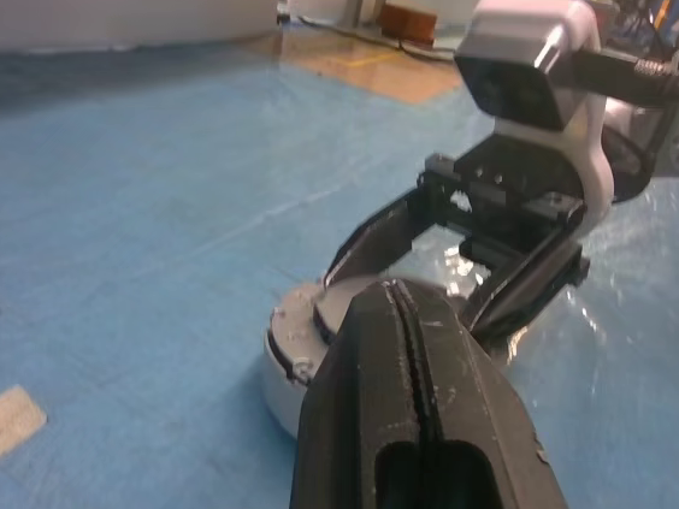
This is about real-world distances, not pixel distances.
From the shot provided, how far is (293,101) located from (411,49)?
478mm

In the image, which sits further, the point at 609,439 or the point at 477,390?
the point at 609,439

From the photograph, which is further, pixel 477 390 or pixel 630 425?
pixel 630 425

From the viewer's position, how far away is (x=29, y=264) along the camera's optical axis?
0.772ft

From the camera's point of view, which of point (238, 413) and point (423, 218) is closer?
point (238, 413)

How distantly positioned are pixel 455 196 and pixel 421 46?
83.8 cm

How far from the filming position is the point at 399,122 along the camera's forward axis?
52.2cm

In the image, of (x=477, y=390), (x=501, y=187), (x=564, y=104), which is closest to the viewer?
(x=477, y=390)

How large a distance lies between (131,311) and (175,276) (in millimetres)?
33

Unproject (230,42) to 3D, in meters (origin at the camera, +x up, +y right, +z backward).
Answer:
(0.331, -0.170, -0.735)

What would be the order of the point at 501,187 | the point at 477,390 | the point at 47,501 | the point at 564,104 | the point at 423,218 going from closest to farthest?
the point at 477,390
the point at 47,501
the point at 564,104
the point at 501,187
the point at 423,218

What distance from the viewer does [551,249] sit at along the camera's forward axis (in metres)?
0.174

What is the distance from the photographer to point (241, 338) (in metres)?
0.218

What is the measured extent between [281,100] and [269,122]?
0.261 ft

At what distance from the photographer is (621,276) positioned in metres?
0.324

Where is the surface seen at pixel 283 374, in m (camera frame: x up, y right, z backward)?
(-0.042, -0.019, -0.165)

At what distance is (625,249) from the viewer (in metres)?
0.362

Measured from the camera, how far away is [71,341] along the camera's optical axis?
0.653 feet

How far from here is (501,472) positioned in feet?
0.186

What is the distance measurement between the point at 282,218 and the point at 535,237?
16.6cm

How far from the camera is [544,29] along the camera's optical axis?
15.4 cm

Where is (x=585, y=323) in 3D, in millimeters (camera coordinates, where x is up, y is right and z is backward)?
(-39, 141, -270)

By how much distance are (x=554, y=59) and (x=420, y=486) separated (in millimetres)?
144
